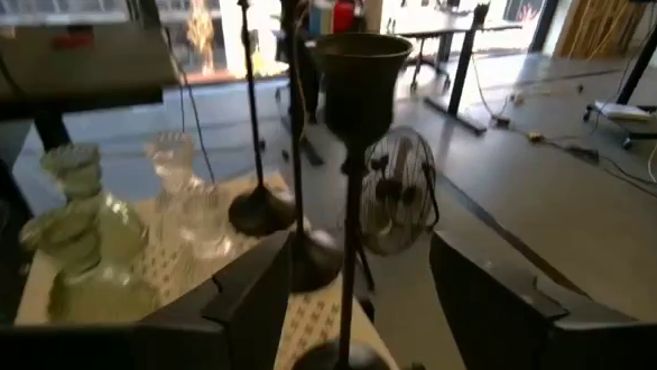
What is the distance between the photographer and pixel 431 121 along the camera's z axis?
3040mm

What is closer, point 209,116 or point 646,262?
point 646,262

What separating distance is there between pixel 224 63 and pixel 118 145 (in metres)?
1.496

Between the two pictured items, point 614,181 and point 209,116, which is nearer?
point 614,181

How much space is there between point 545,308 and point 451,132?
3.005 meters

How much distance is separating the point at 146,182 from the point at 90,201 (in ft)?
6.572

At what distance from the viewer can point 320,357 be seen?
9.27 inches

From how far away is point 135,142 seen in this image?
97.54 inches

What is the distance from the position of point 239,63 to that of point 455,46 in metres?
2.303

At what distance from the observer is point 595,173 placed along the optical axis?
7.839ft

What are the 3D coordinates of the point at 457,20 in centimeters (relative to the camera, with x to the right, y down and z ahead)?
(91.1, -115.7, 251.3)

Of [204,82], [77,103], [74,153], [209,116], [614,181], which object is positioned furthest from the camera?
[204,82]

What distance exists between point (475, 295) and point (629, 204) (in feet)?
8.838

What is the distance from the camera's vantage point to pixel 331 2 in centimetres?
197.5

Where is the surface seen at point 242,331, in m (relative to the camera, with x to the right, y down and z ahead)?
(-0.015, 0.026, 0.064)

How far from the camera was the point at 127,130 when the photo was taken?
2632mm

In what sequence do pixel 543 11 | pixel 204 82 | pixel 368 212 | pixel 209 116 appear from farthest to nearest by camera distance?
pixel 543 11 → pixel 204 82 → pixel 209 116 → pixel 368 212

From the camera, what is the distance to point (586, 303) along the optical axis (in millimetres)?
64

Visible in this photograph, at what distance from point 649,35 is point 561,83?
112.6cm

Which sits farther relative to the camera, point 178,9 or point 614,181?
point 178,9

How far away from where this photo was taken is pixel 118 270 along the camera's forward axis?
24.5 centimetres

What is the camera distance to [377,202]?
62.33 inches

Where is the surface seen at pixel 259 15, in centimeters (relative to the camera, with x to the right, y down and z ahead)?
(-60.5, -149.2, 315.9)
